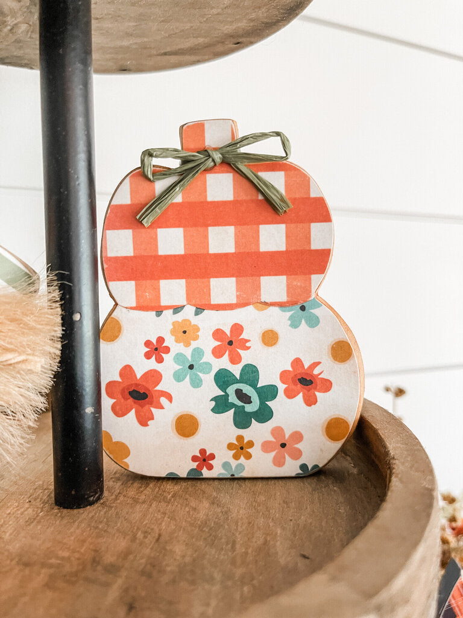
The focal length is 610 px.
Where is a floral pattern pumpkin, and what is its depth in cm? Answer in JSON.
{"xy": [224, 328], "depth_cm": 26.3}
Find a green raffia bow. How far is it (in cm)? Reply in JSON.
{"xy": [207, 163], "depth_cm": 25.9}
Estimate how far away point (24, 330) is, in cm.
21.6
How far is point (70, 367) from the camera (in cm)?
23.6
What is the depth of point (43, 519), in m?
0.232
